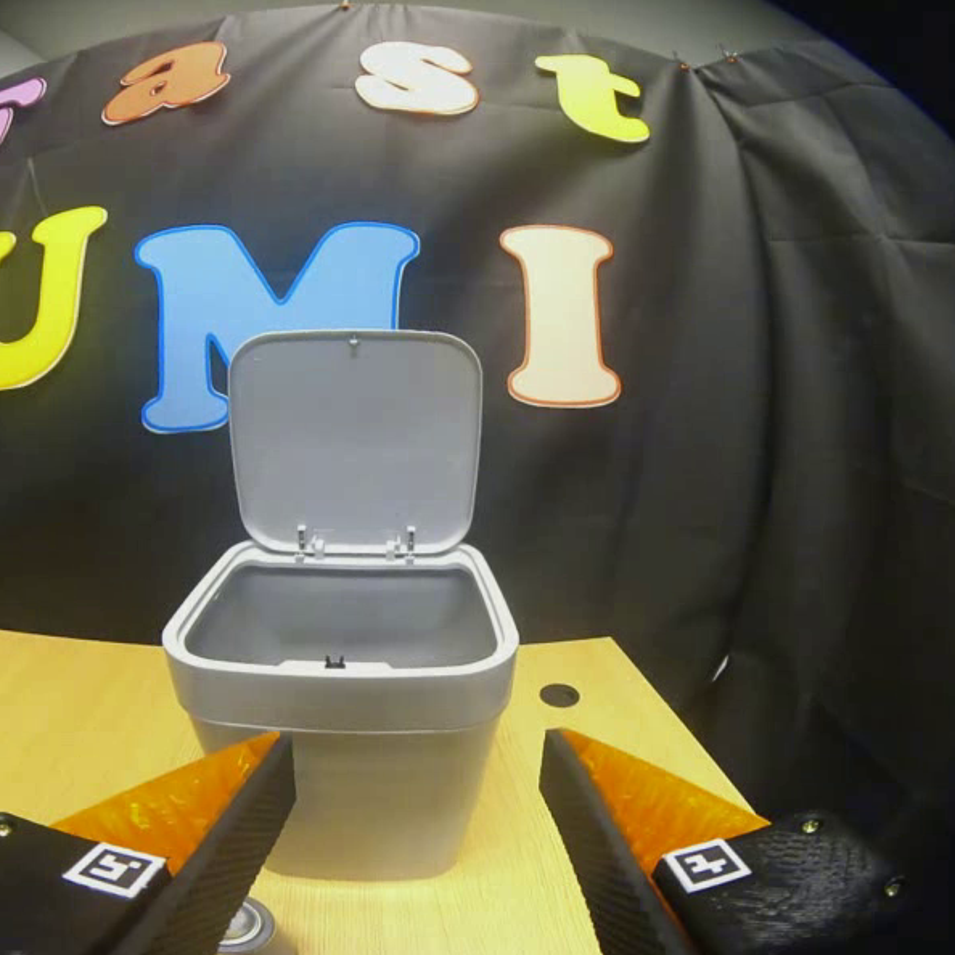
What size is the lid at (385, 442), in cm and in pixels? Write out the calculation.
Physical size ≈ 19.7 cm
Opposite edges: (232, 442), (478, 442)
Apparent size = 478 − 232 = 246 px
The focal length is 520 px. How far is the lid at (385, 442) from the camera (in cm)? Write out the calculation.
Depth = focal length × physical size / apparent size = 520 × 19.7 / 246 = 41.6 cm
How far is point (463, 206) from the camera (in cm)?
58.5
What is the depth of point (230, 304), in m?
0.56
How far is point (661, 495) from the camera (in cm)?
78.3
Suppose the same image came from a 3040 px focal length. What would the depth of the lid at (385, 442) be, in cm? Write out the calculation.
Depth = focal length × physical size / apparent size = 3040 × 19.7 / 246 = 243.4 cm
